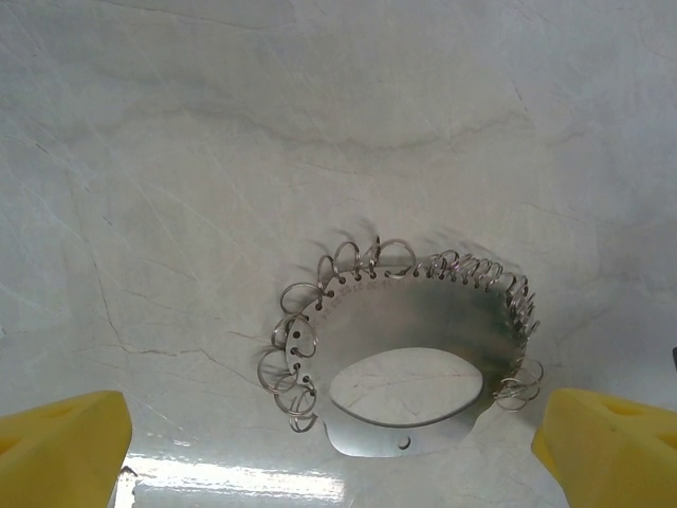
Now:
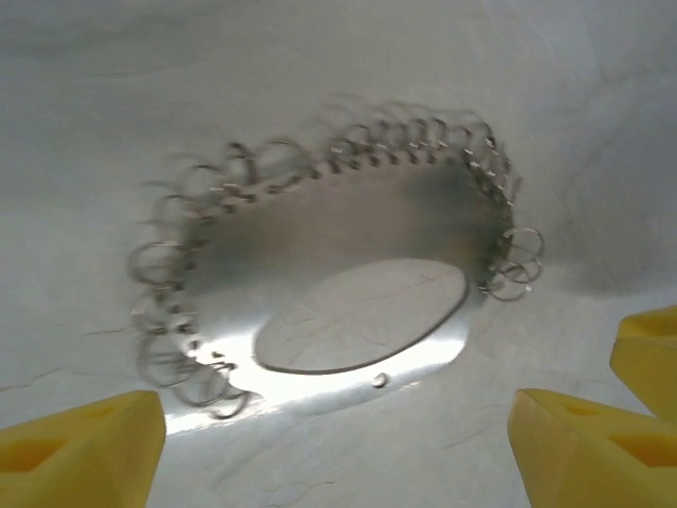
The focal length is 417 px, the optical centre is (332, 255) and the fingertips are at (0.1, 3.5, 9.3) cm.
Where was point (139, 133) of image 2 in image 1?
[320, 208]
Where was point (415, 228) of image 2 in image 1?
[462, 332]
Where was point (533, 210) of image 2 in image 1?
[538, 347]
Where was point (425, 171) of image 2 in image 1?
[480, 296]
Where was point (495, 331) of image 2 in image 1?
[490, 433]
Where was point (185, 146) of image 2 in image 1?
[344, 226]
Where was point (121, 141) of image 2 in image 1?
[307, 209]
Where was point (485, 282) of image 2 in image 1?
[496, 390]
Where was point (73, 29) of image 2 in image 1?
[309, 133]
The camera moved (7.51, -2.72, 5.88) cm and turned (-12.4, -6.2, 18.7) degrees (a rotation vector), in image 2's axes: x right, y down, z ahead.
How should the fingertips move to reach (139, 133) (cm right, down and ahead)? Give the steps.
Match in image 1: (320, 208)
Lens distortion: small
Without the rotation = (320, 208) rotated by (12.4, 6.2, -18.7) degrees = (335, 114)
Parallax in x = 335 - 139 = 196 px
Pixels from centre = 335 - 332 = 3 px
Depth = (focal length · move right - pixels from centre · move ahead) / parallax = (417 · 7.51 - 3 · 5.88) / 196 = (3131.67 - 17.64) / 196 = 3114.03 / 196 = 15.9 cm
Right of the camera = (x - centre x) · depth / focal length = (139 - 332) · 15.9 / 417 = -7.4 cm
Down from the camera = (y - centre y) · depth / focal length = (133 - 255) · 15.9 / 417 = -4.7 cm
From the fingertips = (right, down, depth) - fingertips = (-7.4, -4.7, 15.9) - (0.1, 3.5, 9.3) = (-7.5, -8.2, 6.6) cm
Is that point where the fingertips would close? no
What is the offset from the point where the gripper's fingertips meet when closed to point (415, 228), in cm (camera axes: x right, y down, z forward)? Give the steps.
Match in image 1: (462, 332)
Lens distortion: small
Without the rotation = (462, 332) rotated by (12.4, 6.2, -18.7) degrees = (516, 189)
Parallax in x = 516 - 415 = 101 px
Pixels from centre = 516 - 332 = 184 px
Depth = (focal length · move right - pixels from centre · move ahead) / parallax = (417 · 7.51 - 184 · 5.88) / 101 = (3131.67 - 1081.92) / 101 = 2049.75 / 101 = 20.3 cm
Right of the camera = (x - centre x) · depth / focal length = (415 - 332) · 20.3 / 417 = 4.0 cm
Down from the camera = (y - centre y) · depth / focal length = (228 - 255) · 20.3 / 417 = -1.3 cm
From the fingertips = (right, down, depth) - fingertips = (4.0, -1.3, 20.3) - (0.1, 3.5, 9.3) = (3.9, -4.8, 11.0) cm
Is that point where the fingertips would close? no
